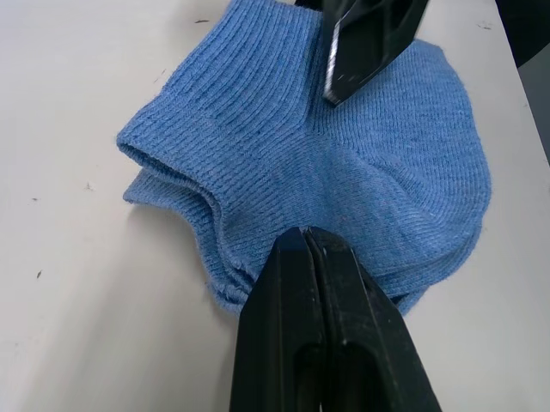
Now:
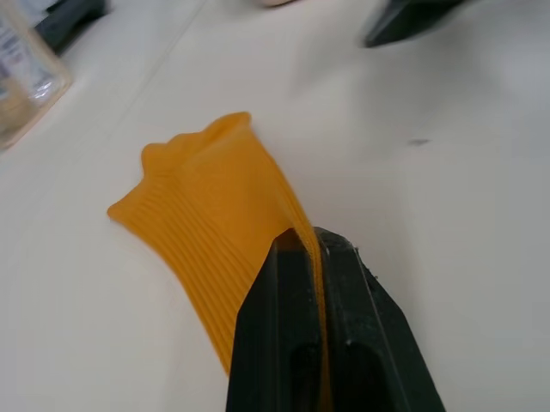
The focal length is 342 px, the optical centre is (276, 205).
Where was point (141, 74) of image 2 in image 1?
out of view
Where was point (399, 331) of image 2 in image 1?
on the gripper
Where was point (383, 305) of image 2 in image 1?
on the gripper
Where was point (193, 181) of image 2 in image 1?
out of view
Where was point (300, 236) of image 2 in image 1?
on the gripper
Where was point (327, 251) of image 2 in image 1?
on the gripper
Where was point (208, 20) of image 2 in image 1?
out of view
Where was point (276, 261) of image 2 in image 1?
on the gripper
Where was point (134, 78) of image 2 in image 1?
out of view
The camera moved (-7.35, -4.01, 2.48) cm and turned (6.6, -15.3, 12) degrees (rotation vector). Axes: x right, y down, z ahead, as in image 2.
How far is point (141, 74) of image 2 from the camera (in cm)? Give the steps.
Match in image 1: out of view, so can't triangulate
Depth by eye: about 31.6 cm
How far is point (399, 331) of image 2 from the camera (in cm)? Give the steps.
Match in image 1: it moves with the camera, so can't triangulate
Depth by eye: about 6.0 cm
